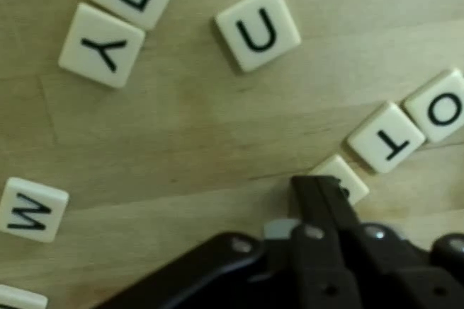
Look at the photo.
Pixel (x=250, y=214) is 0.0in above the table.
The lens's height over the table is 5.7in.
